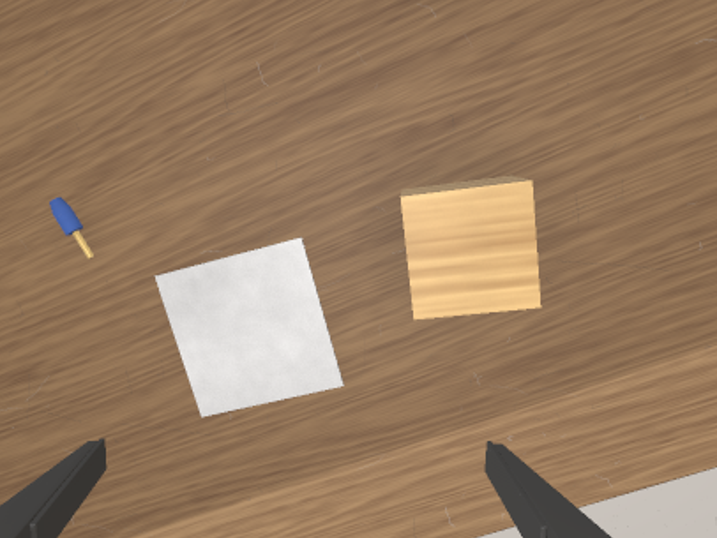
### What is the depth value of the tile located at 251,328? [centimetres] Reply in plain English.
Along the camera's viewing axis, the tile located at 251,328 is 36.9 centimetres out.

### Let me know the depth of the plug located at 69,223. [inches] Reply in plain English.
The range from the camera to the plug located at 69,223 is 14.1 inches.

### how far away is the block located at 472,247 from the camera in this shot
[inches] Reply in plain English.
The block located at 472,247 lies at roughly 11.5 inches from the camera.

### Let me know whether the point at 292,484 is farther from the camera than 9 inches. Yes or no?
yes

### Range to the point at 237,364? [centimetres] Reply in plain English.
The point at 237,364 sits 37.3 centimetres from the camera.

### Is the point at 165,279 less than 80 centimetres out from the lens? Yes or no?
yes

